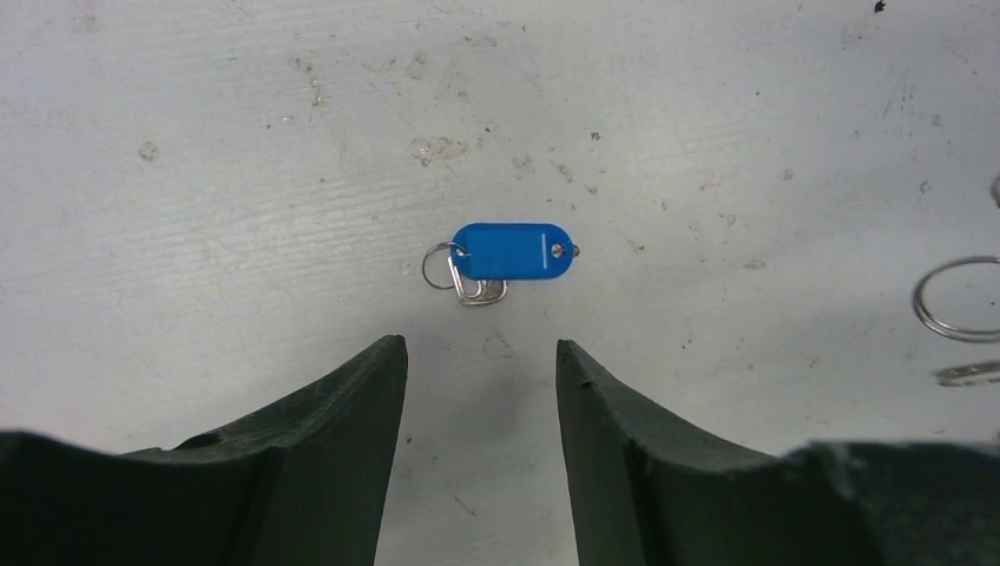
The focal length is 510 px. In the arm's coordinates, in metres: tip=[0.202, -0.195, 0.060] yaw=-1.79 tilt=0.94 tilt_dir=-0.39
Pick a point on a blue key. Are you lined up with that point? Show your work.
Blue key: at (514, 251)
Spot straight below the gripper: (455, 337)
Offset right in the picture ≈ 0.022 m
Offset up in the picture ≈ 0.034 m
Picture right, in the arm's axes = (cos(yaw), sin(yaw)) = (cos(-1.79), sin(-1.79)) = (-0.217, -0.976)
Picture up, in the arm's axes = (-sin(yaw), cos(yaw)) = (0.976, -0.217)
Move = offset right × picture right + offset up × picture up = 0.022 × (-0.217, -0.976) + 0.034 × (0.976, -0.217) = (0.028, -0.029) m
New position = tip + move = (0.202, -0.195) + (0.028, -0.029) = (0.230, -0.224) m
Distance to move = √(0.028² + (-0.029)²) = 0.040 m
Lined up (within 0.02 m)? 0.040 ≥ 0.02, so no
